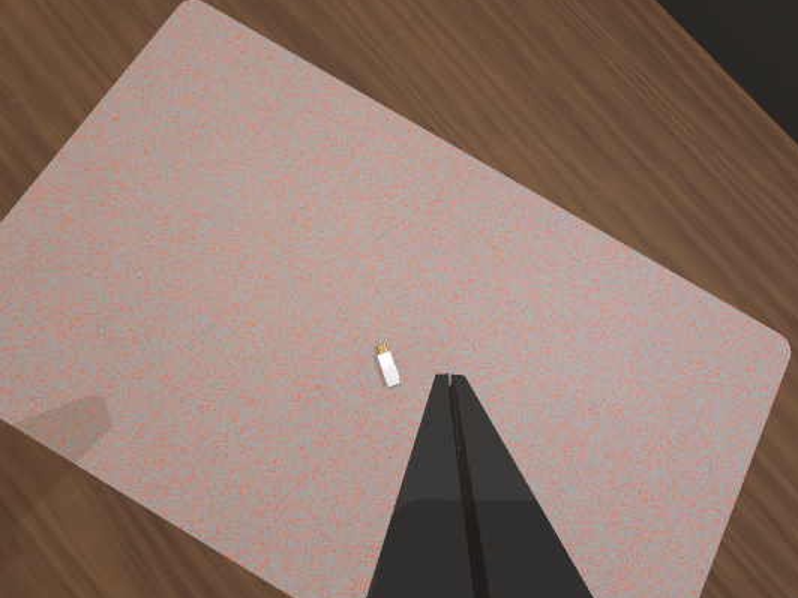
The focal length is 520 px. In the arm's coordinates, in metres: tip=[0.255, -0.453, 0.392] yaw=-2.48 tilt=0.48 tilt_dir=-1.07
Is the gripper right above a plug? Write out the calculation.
Plug: at (387, 366)
Going straight down, the gripper lands at: (399, 370)
Error right in the image ≈ -0.010 m
Error up in the image ≈ 0.004 m
Image right, in the arm's axes = (cos(yaw), sin(yaw)) = (cos(-2.48), sin(-2.48)) = (-0.789, -0.614)
Image up, in the arm's axes = (-sin(yaw), cos(yaw)) = (0.614, -0.789)
Move = error right * image right + error up * image up = -0.010 * (-0.789, -0.614) + 0.004 * (0.614, -0.789) = (0.010, 0.003) m
New position = tip + move = (0.255, -0.453) + (0.010, 0.003) = (0.265, -0.450) m
Distance to move = sqrt(0.010^2 + 0.003^2) = 0.010 m
Lined up (within 0.02 m)? 0.010 < 0.02, so yes
